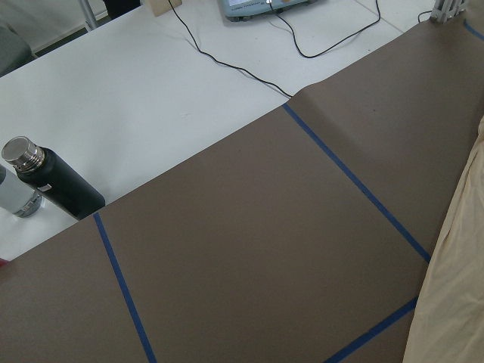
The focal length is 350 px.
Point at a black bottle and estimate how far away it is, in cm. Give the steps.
Position in the image: (39, 166)
Edges: (41, 193), (63, 162)
Apparent size = √((63 − 41)² + (193 − 162)²) = 38 px
Physical size ≈ 6.4 cm
Distance = focal length × physical size ÷ apparent size = 350 × 6.4 ÷ 38 = 58.9 cm
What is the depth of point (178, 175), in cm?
63.1
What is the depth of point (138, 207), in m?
0.612
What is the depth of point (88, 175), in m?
0.794
